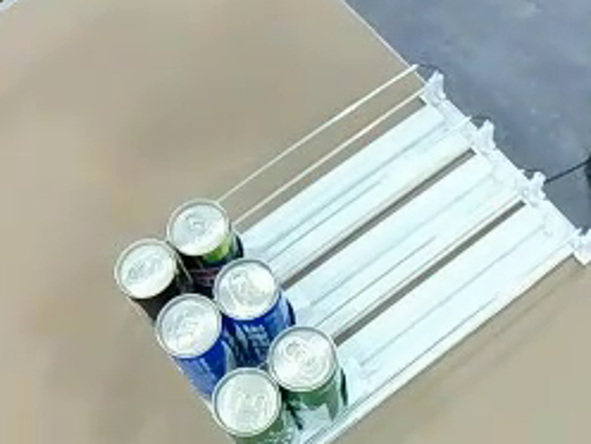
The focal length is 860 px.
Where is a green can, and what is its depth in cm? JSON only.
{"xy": [301, 356], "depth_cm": 63.7}
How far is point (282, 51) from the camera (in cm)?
90.3
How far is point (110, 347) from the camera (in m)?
0.794
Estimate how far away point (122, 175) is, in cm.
85.7
